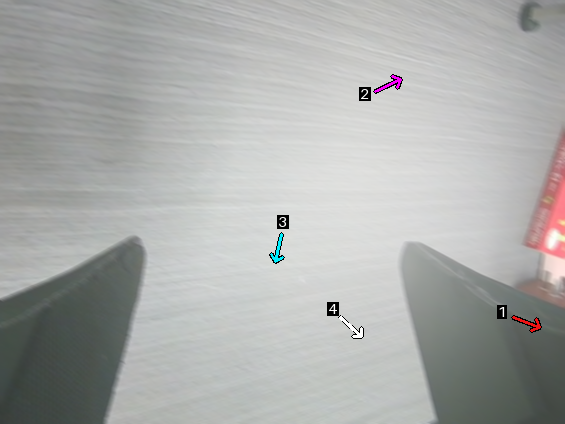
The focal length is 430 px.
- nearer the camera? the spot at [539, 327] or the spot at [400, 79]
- The spot at [539, 327].
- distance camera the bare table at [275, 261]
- ~10.8in.
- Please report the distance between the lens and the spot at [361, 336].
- ~13.4in.
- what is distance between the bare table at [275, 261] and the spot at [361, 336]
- ~4.6in.
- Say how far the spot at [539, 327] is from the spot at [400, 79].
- ~9.9in.
